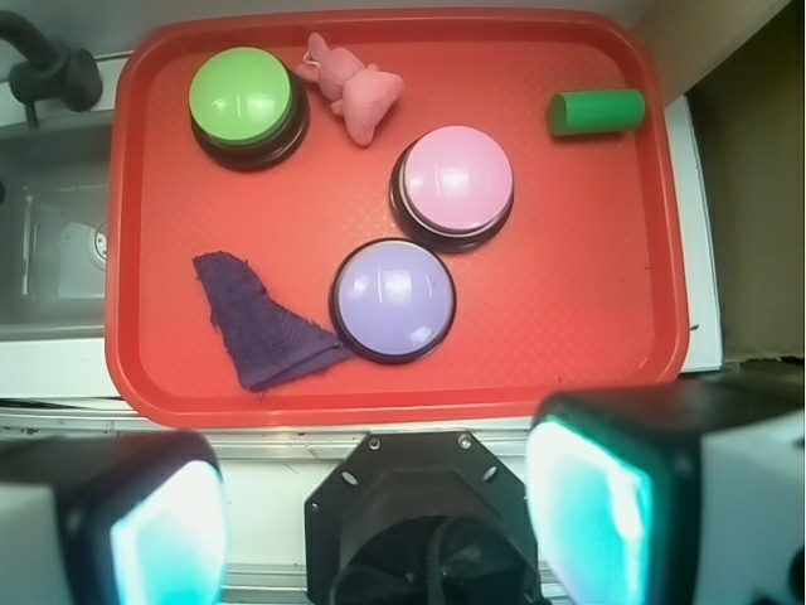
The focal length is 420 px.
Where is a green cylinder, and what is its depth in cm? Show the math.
Location: (586, 112)
Edges: (549, 115), (644, 108)
Apparent size = sqrt((644 - 549)^2 + (115 - 108)^2) = 95 px
Actual size ≈ 7.5 cm
Distance = focal length * actual size / apparent size = 420 * 7.5 / 95 = 33.2 cm
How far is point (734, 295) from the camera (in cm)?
31.3
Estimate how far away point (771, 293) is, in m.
0.282
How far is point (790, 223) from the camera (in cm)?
26.4
